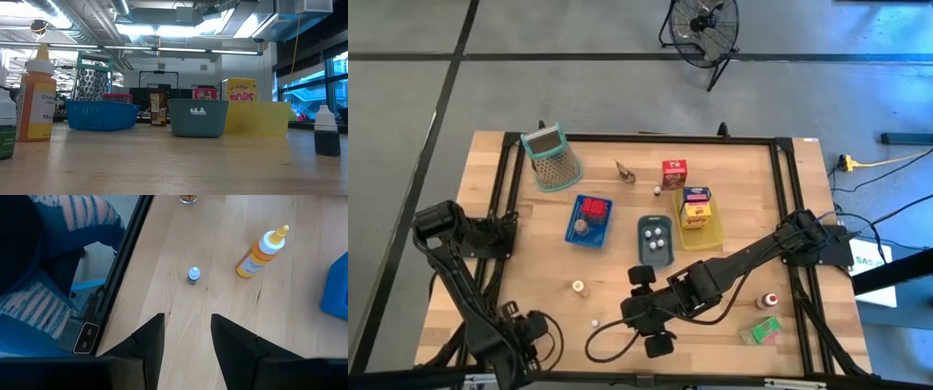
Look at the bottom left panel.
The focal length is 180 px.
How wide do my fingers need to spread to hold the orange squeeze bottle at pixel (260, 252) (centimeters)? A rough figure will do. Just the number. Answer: 3
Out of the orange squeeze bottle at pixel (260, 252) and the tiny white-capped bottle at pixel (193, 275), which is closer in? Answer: orange squeeze bottle
